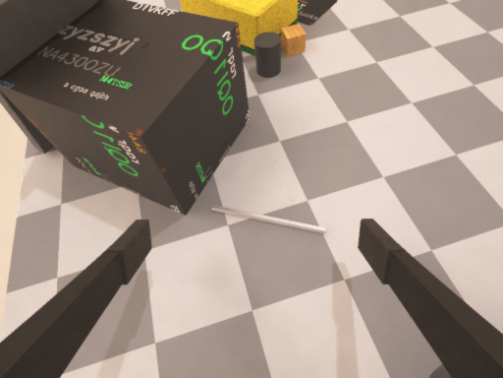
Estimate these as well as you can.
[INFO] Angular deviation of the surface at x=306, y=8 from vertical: 90°
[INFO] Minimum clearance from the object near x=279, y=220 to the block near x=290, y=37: 16.4 centimeters
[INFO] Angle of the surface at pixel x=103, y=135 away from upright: 0°
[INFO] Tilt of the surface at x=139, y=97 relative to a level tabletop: 0°
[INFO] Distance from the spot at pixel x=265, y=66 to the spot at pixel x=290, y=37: 3.7 centimeters
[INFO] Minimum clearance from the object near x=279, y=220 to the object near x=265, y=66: 13.2 centimeters
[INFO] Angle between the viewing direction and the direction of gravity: 32°
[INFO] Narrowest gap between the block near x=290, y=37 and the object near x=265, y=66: 1.3 centimeters
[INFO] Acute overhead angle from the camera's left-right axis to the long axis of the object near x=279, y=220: 15°
